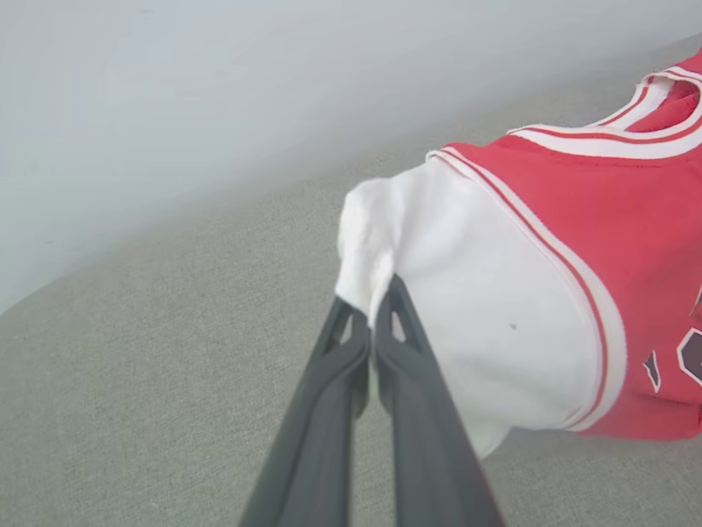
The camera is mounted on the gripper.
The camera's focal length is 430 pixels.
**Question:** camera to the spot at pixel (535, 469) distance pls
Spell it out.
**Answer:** Twenty-six centimetres.

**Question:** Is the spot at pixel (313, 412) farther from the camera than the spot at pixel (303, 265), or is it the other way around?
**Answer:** The spot at pixel (303, 265).

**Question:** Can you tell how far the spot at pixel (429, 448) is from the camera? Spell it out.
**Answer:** Six centimetres.

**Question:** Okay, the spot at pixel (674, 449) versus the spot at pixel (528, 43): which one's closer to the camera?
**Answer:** The spot at pixel (674, 449).

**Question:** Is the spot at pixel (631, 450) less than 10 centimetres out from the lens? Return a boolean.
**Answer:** False

